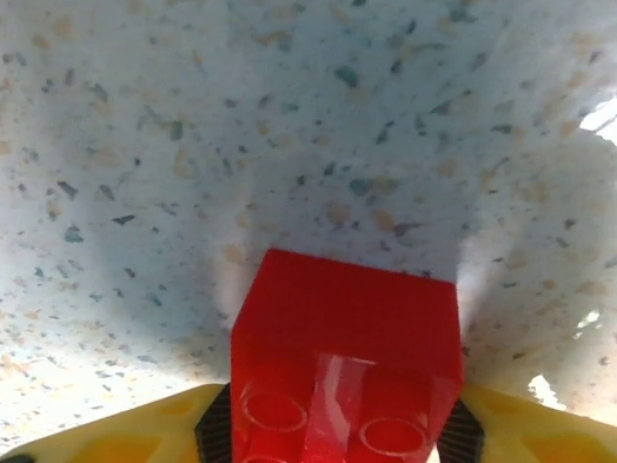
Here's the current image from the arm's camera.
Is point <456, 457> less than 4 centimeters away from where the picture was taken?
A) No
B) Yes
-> A) No
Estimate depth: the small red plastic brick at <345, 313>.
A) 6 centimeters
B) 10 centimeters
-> A) 6 centimeters
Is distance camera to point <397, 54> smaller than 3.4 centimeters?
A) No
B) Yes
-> A) No
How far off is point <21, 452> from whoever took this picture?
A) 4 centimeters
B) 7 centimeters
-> B) 7 centimeters
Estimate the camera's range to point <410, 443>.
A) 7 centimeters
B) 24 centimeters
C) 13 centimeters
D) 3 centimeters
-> A) 7 centimeters
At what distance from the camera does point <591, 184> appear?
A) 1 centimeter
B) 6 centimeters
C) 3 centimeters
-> B) 6 centimeters
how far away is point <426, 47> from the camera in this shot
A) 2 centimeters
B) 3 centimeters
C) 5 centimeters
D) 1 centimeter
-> C) 5 centimeters
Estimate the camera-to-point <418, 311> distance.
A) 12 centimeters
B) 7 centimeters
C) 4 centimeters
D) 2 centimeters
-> B) 7 centimeters
